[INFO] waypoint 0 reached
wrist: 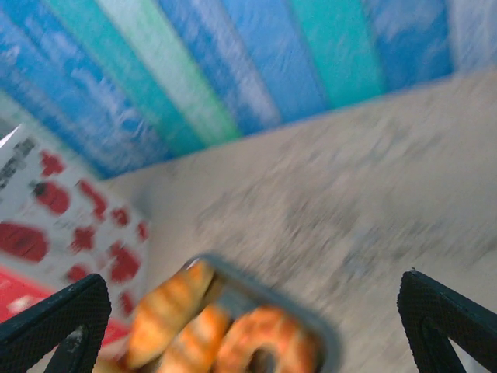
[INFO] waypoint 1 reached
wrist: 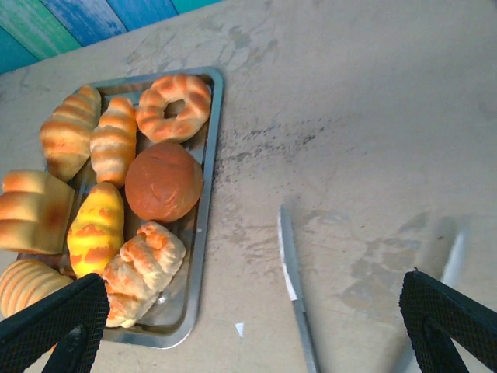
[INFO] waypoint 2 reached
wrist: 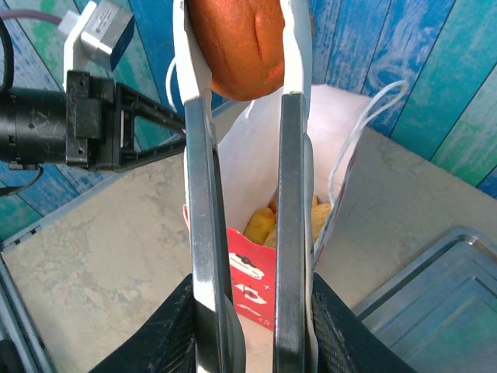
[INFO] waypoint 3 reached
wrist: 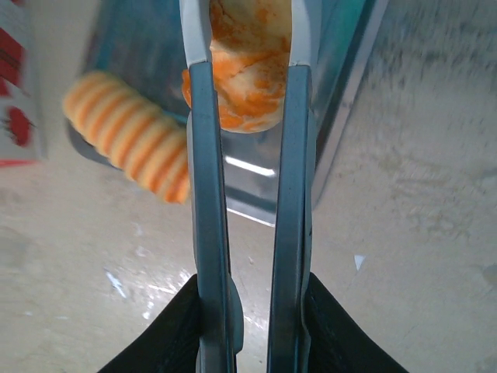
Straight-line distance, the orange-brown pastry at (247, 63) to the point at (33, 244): 12.9in.
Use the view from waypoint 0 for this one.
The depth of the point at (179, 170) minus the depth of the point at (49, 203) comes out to 10.4in.
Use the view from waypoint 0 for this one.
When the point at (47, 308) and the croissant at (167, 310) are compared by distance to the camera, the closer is the point at (47, 308).
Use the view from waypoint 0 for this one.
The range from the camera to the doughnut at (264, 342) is 12.1in.
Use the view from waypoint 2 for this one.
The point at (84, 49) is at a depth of 9.1in.
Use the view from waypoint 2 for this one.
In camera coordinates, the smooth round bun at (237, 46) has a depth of 4.7in.
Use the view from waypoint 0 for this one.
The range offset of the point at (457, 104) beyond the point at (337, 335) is 4.3in.
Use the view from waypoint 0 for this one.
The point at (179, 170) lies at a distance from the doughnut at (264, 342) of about 17.4in.
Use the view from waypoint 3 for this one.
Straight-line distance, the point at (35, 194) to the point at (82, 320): 5.7in.
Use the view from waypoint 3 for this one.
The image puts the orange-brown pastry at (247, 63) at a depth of 5.0in.
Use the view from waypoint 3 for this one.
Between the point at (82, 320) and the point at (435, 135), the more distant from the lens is the point at (82, 320).
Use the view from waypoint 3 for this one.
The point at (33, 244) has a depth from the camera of 12.8in.
